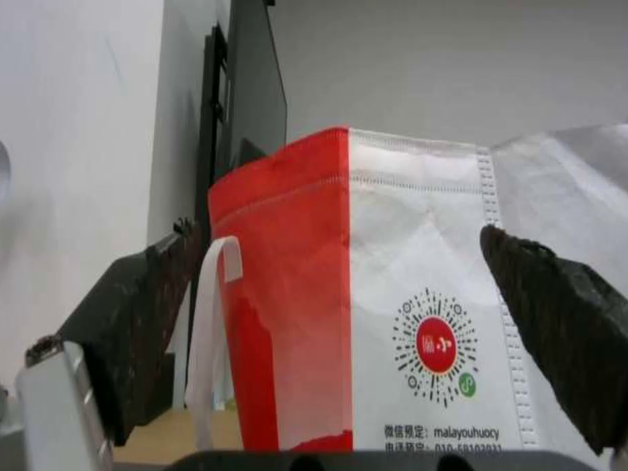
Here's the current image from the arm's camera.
the surface at (19, 218) range from camera:
87.8 centimetres
the surface at (398, 50) range from camera:
222.4 centimetres
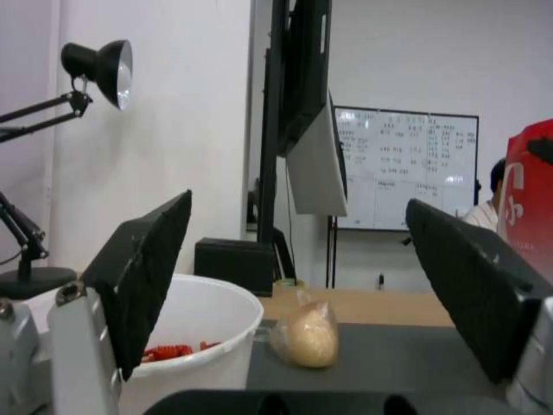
the surface at (390, 238) range from camera:
306.6 centimetres
the surface at (412, 76) range from camera:
290.1 centimetres
